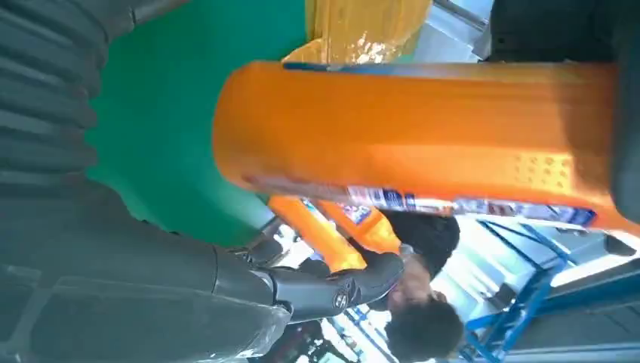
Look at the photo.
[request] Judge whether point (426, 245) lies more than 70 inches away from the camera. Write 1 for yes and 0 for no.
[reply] 0
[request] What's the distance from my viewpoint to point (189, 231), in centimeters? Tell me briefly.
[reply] Point (189, 231) appears at a camera distance of 58.6 centimeters.
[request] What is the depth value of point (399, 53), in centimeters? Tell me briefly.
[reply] In camera coordinates, point (399, 53) has a depth of 73.4 centimeters.
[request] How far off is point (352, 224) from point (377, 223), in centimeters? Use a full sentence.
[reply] The direct distance between point (377, 223) and point (352, 224) works out to 5.4 centimeters.
